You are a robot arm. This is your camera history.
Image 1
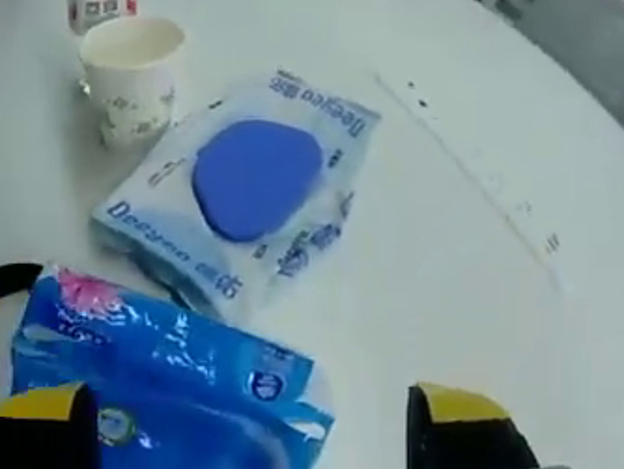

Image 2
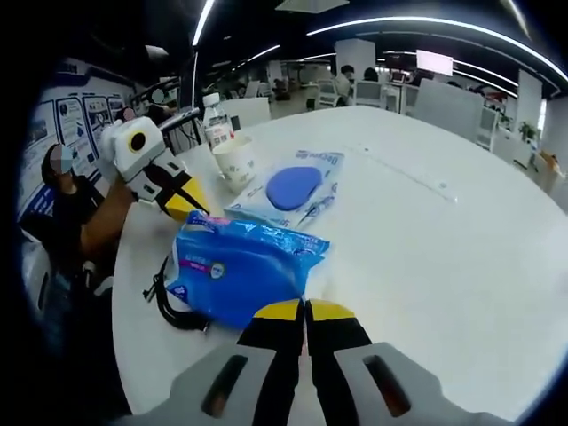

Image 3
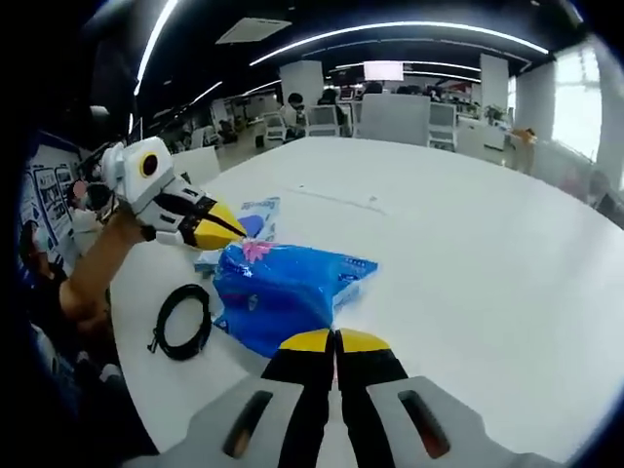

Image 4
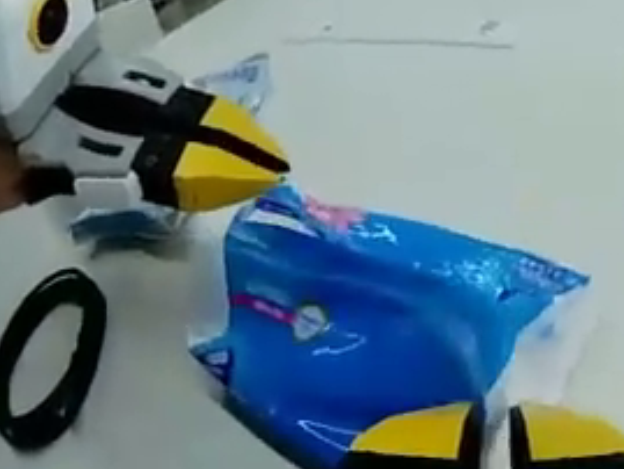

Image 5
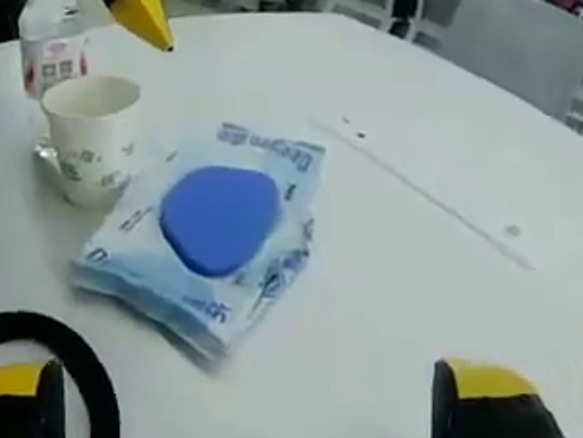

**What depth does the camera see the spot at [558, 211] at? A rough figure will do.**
0.44 metres.

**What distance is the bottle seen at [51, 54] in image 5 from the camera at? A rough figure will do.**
0.25 metres.

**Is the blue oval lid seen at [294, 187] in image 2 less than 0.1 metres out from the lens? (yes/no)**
No.

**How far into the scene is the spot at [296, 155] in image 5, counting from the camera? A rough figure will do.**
0.35 metres.

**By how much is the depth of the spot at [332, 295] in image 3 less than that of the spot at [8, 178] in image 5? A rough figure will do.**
0.15 metres.

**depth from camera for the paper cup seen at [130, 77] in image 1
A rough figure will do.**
0.20 metres.

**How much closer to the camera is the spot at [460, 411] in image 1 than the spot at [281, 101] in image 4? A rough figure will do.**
0.32 metres.

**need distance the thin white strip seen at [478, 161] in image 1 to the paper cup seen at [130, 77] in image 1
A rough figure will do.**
0.32 metres.

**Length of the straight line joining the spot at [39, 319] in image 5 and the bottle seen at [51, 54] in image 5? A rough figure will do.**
0.19 metres.

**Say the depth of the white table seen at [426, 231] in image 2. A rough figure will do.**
0.21 metres.

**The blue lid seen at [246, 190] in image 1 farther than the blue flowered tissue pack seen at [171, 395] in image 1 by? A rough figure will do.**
0.12 metres.

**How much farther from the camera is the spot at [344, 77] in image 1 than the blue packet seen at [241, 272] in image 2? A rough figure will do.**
0.26 metres.

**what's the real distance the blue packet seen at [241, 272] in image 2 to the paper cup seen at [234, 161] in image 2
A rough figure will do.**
0.20 metres.

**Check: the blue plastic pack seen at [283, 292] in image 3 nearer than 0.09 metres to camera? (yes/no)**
No.

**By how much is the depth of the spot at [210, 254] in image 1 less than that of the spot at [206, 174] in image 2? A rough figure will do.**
0.18 metres.

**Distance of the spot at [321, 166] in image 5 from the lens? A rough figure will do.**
0.39 metres.

